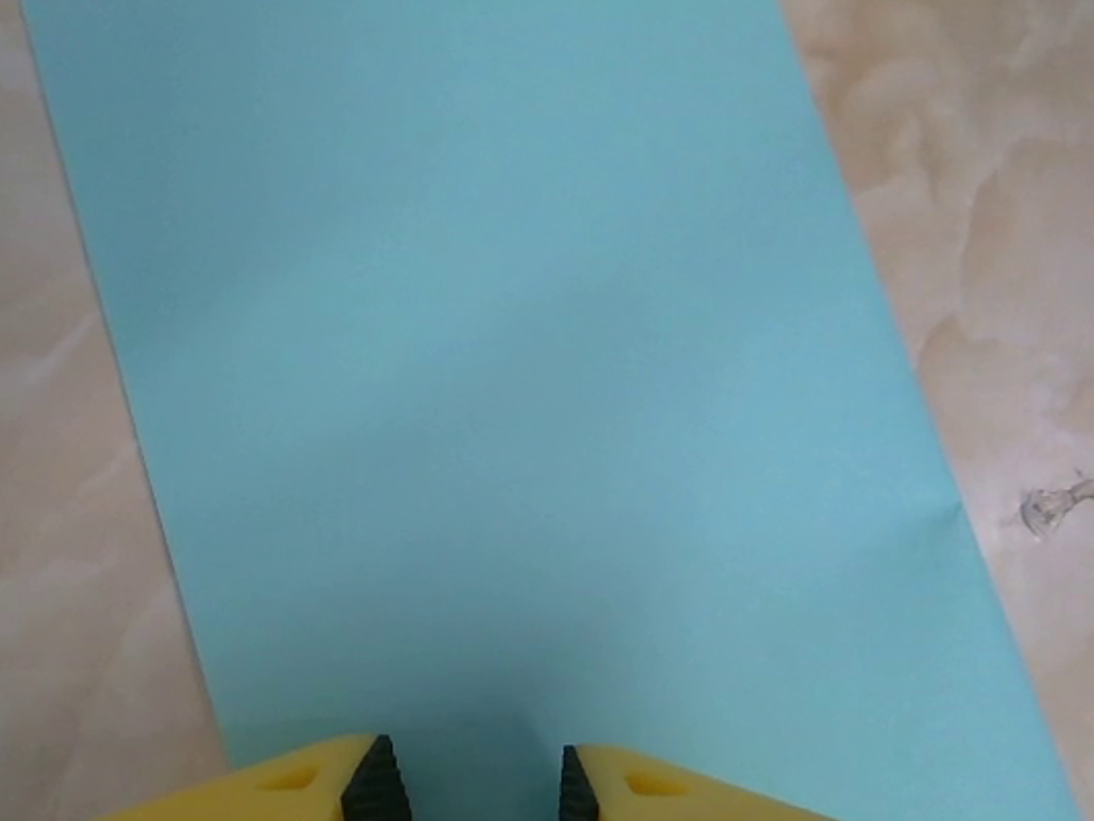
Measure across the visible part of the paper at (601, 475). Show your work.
True size ≈ 10.2 cm
Endpoints: (192, 627), (906, 363)
Size in the image = √((906 - 192)² + (627 - 363)²) = 761 px
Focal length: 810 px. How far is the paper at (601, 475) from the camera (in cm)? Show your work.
Depth = focal length · true size / size in the image = 810 · 10.2 / 761 = 10.9 cm
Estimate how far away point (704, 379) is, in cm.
10.8
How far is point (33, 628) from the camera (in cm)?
8.9
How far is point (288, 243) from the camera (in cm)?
9.9
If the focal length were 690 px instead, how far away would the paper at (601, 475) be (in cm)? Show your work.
Depth = focal length · true size / size in the image = 690 · 10.2 / 761 = 9.2 cm
